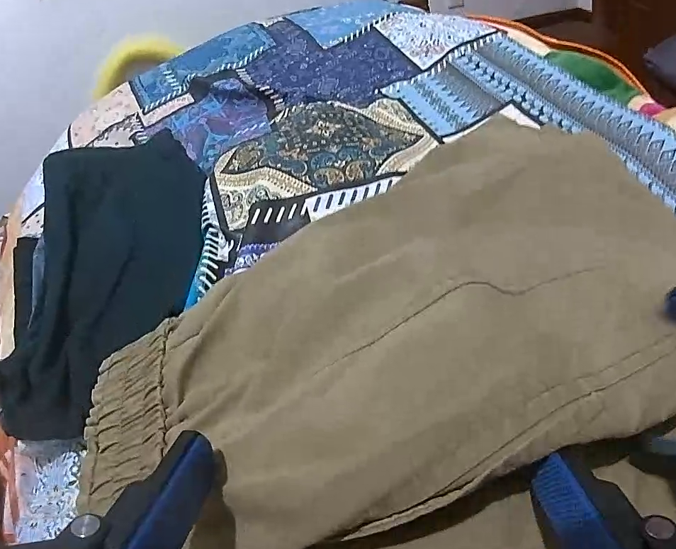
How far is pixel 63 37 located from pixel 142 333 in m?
1.289

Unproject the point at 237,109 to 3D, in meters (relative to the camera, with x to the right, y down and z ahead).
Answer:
(-0.149, -0.244, 0.600)

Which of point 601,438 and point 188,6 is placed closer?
point 601,438

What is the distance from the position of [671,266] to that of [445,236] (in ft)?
0.378

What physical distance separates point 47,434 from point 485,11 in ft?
6.962

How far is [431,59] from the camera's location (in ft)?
1.723

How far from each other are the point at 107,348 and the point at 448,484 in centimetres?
33.6

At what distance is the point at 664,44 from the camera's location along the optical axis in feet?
3.884

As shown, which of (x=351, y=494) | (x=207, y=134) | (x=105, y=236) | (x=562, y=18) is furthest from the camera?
(x=562, y=18)

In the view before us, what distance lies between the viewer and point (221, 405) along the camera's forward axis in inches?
6.10

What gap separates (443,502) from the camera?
102mm

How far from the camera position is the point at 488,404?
11.6cm

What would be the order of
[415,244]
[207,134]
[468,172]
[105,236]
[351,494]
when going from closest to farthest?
[351,494]
[415,244]
[468,172]
[105,236]
[207,134]

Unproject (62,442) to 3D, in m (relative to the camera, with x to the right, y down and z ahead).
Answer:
(-0.271, 0.152, 0.337)

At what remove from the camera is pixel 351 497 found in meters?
0.104

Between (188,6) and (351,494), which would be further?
(188,6)

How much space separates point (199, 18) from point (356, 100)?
1.057m

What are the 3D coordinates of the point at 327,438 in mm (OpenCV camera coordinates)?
(-4, 47, 119)

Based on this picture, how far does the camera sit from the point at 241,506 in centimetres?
11.2

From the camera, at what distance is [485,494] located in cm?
11.2

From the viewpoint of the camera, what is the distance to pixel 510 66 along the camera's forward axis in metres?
0.456

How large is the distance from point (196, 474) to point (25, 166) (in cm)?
160.2

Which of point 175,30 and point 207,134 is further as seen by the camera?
point 175,30
